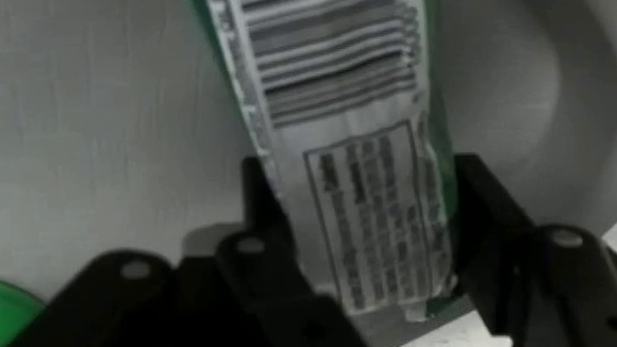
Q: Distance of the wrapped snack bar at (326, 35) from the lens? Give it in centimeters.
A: about 12.1cm
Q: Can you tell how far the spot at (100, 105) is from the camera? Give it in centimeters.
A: about 17.5cm
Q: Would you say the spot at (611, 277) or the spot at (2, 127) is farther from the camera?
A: the spot at (2, 127)
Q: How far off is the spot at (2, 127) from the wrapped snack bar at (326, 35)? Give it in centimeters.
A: about 9.4cm
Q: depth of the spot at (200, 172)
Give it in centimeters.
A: about 19.1cm
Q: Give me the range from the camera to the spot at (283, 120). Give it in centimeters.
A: about 12.9cm
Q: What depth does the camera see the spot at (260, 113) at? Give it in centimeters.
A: about 12.8cm
